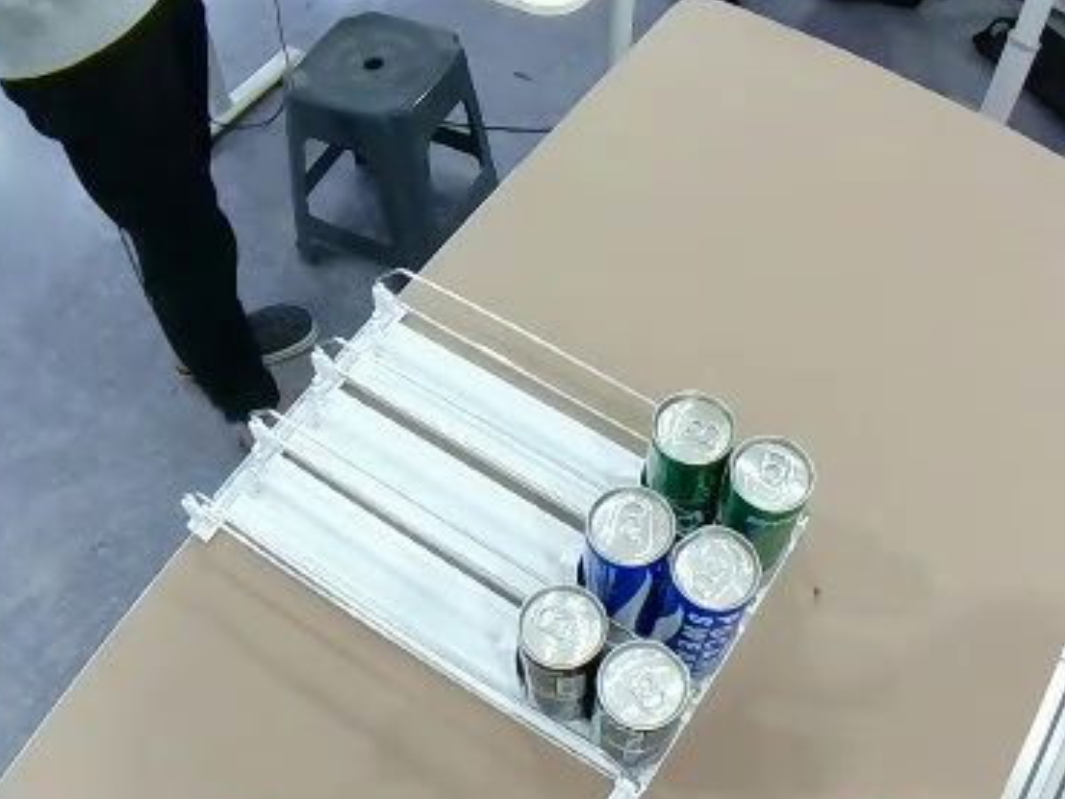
is the black-and-silver can at column 564, row 636 too wide for a gripper opening of 2.8 cm?
Options: Yes | No
-> Yes
In terms of width, is the blue-and-white can at column 627, row 520 smaller than 10 cm?
Options: Yes | No
-> Yes
